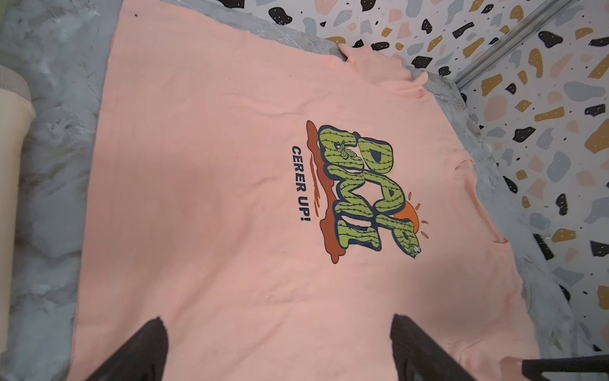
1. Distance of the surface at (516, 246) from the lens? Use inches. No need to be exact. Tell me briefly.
Somewhere near 22 inches.
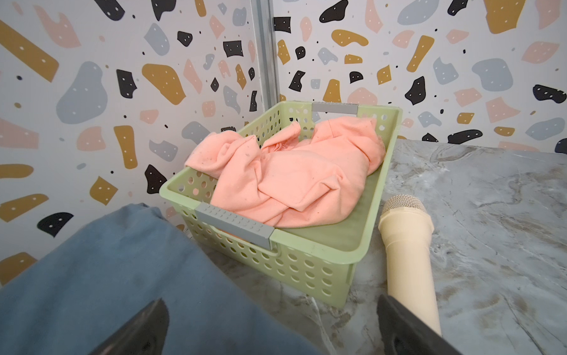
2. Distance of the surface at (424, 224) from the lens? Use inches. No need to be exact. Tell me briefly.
Somewhere near 8 inches.
